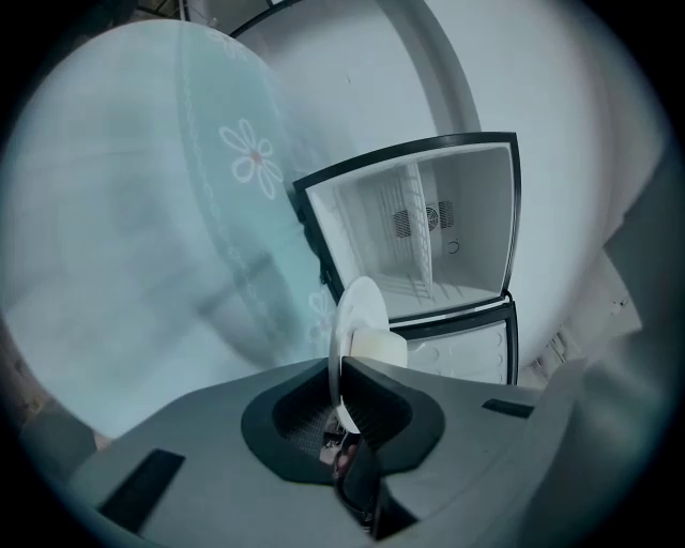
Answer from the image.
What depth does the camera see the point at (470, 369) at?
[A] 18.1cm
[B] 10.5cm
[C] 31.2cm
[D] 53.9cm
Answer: [C] 31.2cm
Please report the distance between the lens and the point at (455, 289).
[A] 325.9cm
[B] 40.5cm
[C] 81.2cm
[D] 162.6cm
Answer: [B] 40.5cm
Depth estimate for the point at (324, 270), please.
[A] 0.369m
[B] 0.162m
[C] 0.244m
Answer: [A] 0.369m
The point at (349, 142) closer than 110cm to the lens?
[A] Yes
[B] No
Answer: [A] Yes
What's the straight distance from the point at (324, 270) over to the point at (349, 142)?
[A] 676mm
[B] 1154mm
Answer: [A] 676mm
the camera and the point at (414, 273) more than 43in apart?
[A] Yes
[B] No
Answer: [B] No
